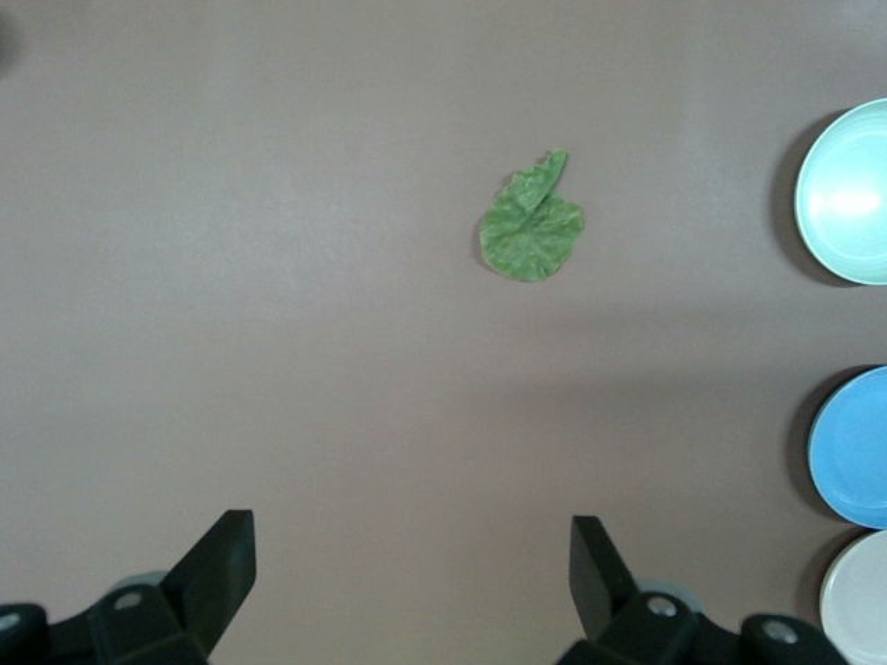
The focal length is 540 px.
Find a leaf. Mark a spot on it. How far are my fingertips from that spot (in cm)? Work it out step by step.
Where the fingertips would meet: at (414, 541), depth ≈ 16.4 cm
Leaf: at (531, 227), depth ≈ 60.3 cm
Ahead = object depth - fingertip depth = 60.3 - 16.4 = 43.9 cm
Right of the fingertips ≈ 10.4 cm
Down from the fingertips ≈ -18.6 cm
Straight-line distance = sqrt(ahead^2 + right^2 + down^2) = sqrt(43.9^2 + 10.4^2 + (-18.6)^2) = 48.8 cm
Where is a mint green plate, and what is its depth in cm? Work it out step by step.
Pixel: (841, 179)
Opposite edges: (841, 117), (841, 276)
Apparent size = 276 - 117 = 159 px
True size ≈ 17.3 cm
Distance = focal length * true size / apparent size = 540 * 17.3 / 159 = 58.8 cm
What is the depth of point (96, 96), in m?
0.592
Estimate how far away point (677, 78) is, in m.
0.591
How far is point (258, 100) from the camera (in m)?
0.593
